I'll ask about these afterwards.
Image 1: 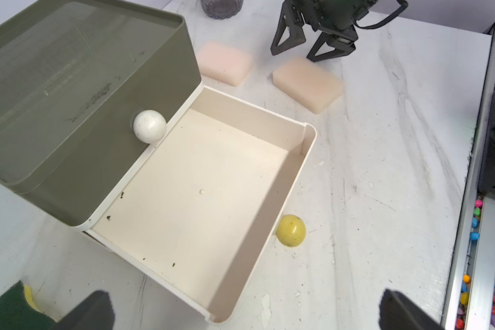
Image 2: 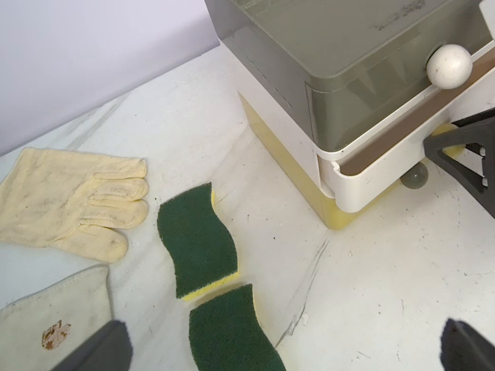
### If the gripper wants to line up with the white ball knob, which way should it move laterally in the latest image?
Right

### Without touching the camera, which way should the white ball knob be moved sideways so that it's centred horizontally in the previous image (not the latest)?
Right

